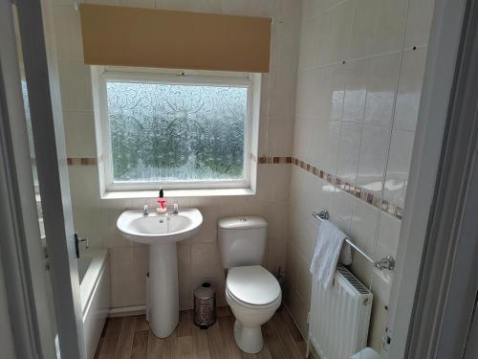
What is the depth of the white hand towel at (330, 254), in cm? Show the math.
Edges: (334, 224), (317, 281)
Physical span ~ 31.7 cm
Span in pixels = sqrt((334 - 317)**2 + (281 - 224)**2) = 59 px
Focal length ~ 320 px
Depth = focal length * physical span / span in pixels = 320 * 31.7 / 59 = 171.9 cm
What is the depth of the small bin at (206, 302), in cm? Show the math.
Edges: (204, 282), (204, 328)
Physical span ~ 34.5 cm
Span in pixels = 328 - 282 = 46 px
Depth = focal length * physical span / span in pixels = 320 * 34.5 / 46 = 240.0 cm
